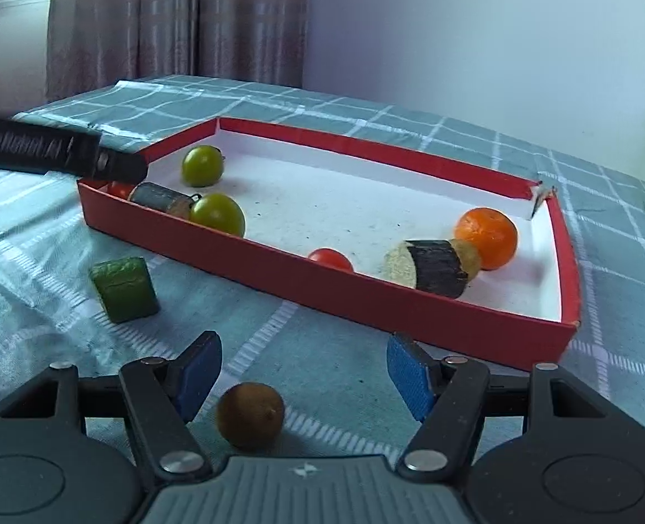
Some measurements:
- Compared with the surface at (119, 461), is the brown kiwi at pixel (251, 416) farther from the camera?
= yes
- What is the direct line distance between the green block at pixel (124, 289) and the brown kiwi at pixel (251, 416)? Measure in millimetres. Just the number.
= 94
- closer to camera: the tabletop at pixel (643, 348) or the surface at (34, 235)?
= tabletop at pixel (643, 348)
